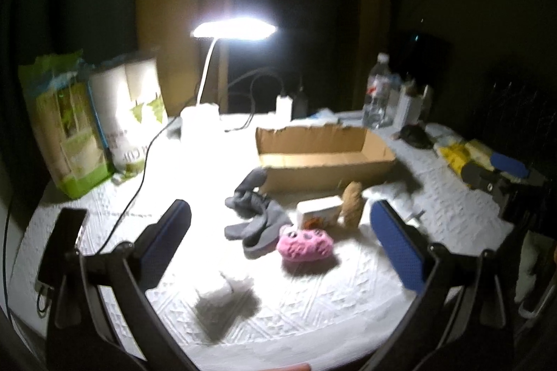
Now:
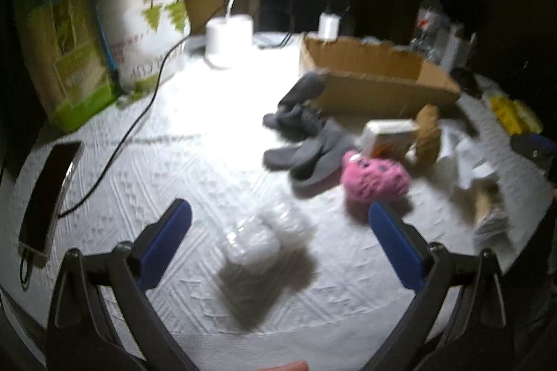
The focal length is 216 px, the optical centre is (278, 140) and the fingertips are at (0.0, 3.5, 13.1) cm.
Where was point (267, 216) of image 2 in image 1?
[224, 270]
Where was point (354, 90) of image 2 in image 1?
[293, 176]
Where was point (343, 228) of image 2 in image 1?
[280, 279]
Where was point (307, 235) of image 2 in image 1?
[249, 282]
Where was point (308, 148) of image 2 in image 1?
[255, 224]
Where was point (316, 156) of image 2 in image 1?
[261, 229]
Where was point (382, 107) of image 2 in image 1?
[320, 184]
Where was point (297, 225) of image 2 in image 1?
[244, 276]
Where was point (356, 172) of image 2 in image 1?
[286, 241]
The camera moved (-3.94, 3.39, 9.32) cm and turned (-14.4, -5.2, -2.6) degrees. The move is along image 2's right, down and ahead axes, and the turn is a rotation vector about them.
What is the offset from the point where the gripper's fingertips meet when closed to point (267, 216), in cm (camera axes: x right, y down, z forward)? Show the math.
Match in image 1: (224, 270)
Lens distortion: too large to triangulate
Depth by eye: about 15.2 cm
Right of the camera: about -0.8 cm
Down from the camera: about 5.5 cm
Offset = (right, down, depth) - fingertips = (-0.8, 5.5, 15.2) - (0.0, 3.5, 13.1) = (-0.8, 2.0, 2.1) cm
Between the fingers? no
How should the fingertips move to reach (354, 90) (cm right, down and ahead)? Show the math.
Match in image 1: (293, 176)
Lens distortion: too large to triangulate
Depth by eye: about 23.7 cm
Right of the camera: about 8.9 cm
Down from the camera: about -5.9 cm
Offset = (right, down, depth) - fingertips = (8.9, -5.9, 23.7) - (0.0, 3.5, 13.1) = (8.9, -9.4, 10.6) cm
Between the fingers? no
